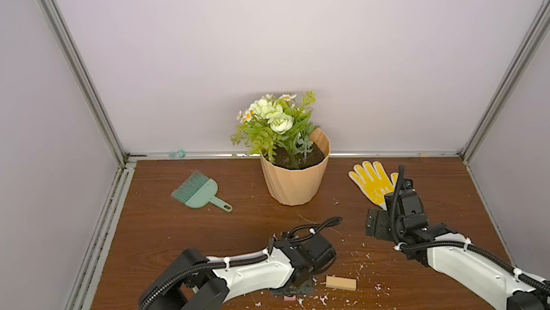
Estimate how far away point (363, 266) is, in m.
0.972
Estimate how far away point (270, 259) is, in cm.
63.2
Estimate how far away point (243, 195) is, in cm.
113.4
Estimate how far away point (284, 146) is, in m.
0.975
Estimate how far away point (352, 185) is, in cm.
115.6
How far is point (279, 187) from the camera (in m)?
1.023
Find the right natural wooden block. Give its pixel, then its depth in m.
(344, 283), 0.932 m
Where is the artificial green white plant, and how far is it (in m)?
(285, 133), 0.876 m
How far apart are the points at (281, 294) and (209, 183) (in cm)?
47.2
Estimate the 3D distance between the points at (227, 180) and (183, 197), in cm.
14.9
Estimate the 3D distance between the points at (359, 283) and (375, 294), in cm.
4.7
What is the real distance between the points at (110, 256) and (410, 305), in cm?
80.7
